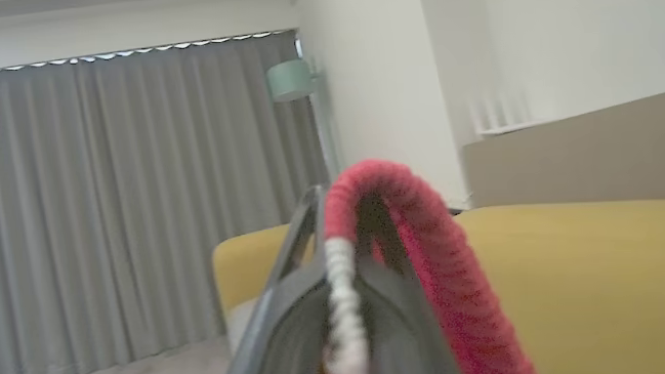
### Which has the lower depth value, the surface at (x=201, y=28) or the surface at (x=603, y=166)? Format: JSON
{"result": "surface at (x=603, y=166)"}

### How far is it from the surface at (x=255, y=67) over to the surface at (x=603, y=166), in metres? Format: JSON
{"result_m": 2.89}

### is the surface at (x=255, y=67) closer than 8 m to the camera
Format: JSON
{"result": true}

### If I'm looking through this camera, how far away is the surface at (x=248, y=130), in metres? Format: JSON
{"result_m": 3.64}

